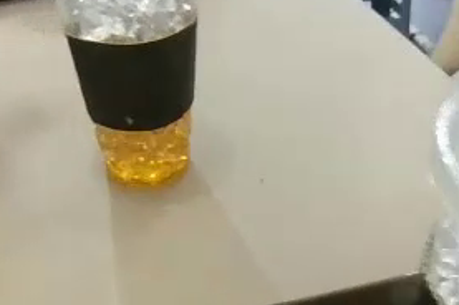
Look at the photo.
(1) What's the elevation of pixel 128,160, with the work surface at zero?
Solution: 2.2 cm
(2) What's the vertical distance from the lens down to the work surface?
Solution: 24.1 cm
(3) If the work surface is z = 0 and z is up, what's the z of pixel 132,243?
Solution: 0.0 cm
